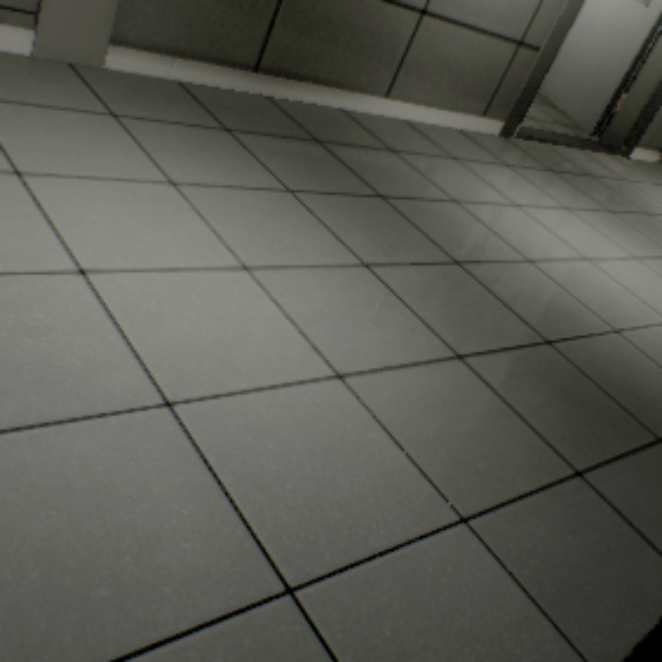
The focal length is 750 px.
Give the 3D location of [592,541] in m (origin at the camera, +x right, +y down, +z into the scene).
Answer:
(0.64, 0.51, 1.82)

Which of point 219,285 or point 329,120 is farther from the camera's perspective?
point 329,120

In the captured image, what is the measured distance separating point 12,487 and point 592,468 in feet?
4.87

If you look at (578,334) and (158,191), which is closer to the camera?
(158,191)

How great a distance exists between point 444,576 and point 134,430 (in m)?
0.70

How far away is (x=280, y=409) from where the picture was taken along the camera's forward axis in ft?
5.86

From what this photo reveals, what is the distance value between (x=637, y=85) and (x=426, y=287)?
435 centimetres

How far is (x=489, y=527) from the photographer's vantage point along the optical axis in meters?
1.72

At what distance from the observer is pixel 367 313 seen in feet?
7.61

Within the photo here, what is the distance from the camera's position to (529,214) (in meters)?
3.81

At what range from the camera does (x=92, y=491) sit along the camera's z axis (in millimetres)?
1400

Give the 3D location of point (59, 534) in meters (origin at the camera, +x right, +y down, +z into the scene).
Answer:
(-0.45, 0.34, 1.31)

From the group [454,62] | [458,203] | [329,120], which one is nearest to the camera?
[458,203]

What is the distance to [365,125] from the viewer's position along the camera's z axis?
3992 mm

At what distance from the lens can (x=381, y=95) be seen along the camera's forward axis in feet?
13.8

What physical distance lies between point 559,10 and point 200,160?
2997 mm

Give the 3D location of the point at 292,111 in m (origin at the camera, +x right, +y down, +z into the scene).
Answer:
(-0.18, -1.09, 3.70)

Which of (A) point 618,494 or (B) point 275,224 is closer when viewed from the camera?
(A) point 618,494

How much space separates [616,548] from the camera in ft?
6.00

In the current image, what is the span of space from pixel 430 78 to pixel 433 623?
358 cm

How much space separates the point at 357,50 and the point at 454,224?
127 centimetres

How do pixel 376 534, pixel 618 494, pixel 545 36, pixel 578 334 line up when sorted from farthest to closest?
pixel 545 36
pixel 578 334
pixel 618 494
pixel 376 534

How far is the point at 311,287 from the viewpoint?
2.32 metres
